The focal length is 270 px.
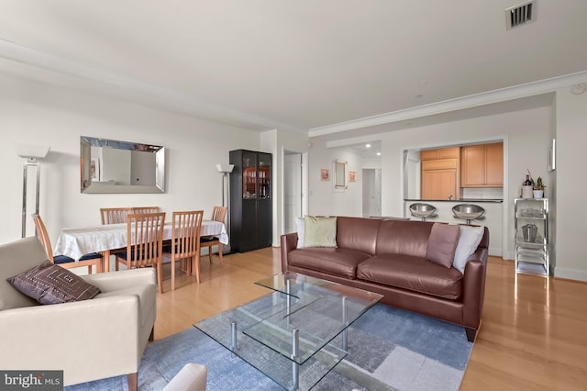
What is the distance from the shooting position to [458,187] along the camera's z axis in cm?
634

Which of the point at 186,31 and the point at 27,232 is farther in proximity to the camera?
the point at 27,232

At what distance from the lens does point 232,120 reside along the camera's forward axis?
4.94 metres

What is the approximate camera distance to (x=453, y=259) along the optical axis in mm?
2424

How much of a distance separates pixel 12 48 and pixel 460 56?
4.60 meters

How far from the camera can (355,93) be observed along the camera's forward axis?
12.9ft

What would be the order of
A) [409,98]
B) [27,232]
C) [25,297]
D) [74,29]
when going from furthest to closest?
[409,98] → [27,232] → [74,29] → [25,297]

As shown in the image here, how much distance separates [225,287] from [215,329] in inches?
55.4

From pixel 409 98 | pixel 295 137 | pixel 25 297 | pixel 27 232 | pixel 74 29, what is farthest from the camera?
pixel 295 137

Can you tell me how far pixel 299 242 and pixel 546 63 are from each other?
3.53m

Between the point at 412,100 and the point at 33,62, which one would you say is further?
the point at 412,100

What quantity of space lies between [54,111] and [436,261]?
483 cm

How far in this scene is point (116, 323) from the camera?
56.1 inches

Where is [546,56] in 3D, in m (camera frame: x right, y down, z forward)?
(2.73, -1.50, 2.87)

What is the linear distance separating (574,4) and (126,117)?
5111 millimetres

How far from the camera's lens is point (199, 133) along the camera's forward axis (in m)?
4.91

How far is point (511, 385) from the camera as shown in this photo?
160 cm

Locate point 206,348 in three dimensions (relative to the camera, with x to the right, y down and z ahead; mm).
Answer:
(-643, 1133, 1976)

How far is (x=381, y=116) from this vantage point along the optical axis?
505 centimetres

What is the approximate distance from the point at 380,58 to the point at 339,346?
283cm

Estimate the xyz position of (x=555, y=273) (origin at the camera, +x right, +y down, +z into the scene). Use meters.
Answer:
(3.53, 1.06, 3.59)

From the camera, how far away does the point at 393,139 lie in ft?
19.0

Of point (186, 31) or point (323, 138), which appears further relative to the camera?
point (323, 138)
